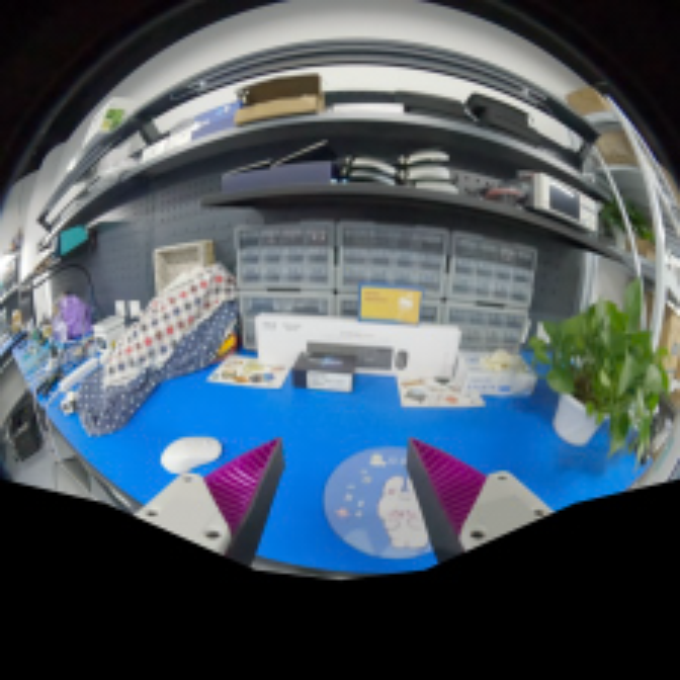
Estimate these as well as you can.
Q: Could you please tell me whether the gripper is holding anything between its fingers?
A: No, there is nothing held between the gripper's fingers.
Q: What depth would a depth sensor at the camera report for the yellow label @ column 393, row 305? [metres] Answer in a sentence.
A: The camera is separated from the yellow label @ column 393, row 305 by 0.618 m.
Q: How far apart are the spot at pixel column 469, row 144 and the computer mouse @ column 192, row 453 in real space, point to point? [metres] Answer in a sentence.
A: The actual distance between the spot at pixel column 469, row 144 and the computer mouse @ column 192, row 453 is close to 0.990 m.
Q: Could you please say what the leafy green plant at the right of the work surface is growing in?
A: A white pot
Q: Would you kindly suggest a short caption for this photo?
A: Gripper over a tidy blue workbench
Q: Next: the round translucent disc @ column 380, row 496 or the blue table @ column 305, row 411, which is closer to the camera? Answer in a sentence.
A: Looking at the round translucent disc @ column 380, row 496 and the blue table @ column 305, row 411, what sits nearer the lens is the round translucent disc.
